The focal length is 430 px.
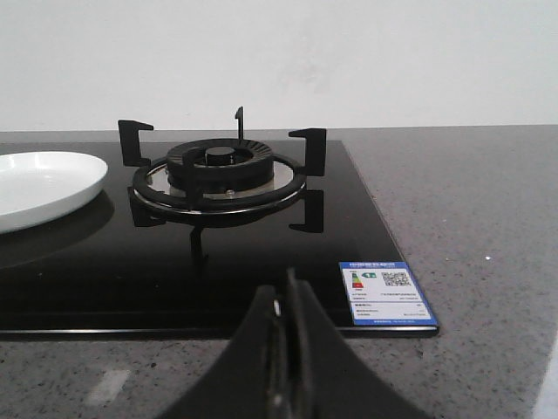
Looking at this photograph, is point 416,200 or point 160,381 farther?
point 416,200

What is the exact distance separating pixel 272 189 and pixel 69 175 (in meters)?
0.225

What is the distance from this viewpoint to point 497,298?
273mm

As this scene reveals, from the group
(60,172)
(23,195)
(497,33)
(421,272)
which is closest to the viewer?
(421,272)

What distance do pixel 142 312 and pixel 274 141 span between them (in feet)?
1.283

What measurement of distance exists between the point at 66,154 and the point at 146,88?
0.246 metres

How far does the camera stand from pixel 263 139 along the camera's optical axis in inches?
25.91

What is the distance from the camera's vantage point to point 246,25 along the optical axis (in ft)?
2.157

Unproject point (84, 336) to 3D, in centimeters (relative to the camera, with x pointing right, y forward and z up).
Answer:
(-10.6, 23.8, -7.5)

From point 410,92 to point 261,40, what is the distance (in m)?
0.252

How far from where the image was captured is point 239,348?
79 millimetres

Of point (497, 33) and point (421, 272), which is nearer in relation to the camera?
point (421, 272)

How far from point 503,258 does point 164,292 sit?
24.4cm

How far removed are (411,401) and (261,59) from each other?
1.894 feet

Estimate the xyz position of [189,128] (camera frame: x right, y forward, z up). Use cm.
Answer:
(-14.4, 71.6, 11.7)

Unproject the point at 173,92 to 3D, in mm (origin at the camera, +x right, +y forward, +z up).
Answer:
(-166, 693, 172)

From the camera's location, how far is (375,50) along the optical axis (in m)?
0.674

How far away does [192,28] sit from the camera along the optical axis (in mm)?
657

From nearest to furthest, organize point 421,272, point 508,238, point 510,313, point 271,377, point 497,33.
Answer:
point 271,377
point 510,313
point 421,272
point 508,238
point 497,33

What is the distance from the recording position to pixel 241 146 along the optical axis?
483 millimetres

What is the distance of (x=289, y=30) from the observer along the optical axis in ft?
2.170

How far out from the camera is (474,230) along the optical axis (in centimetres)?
36.2

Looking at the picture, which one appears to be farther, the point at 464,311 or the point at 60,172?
the point at 60,172
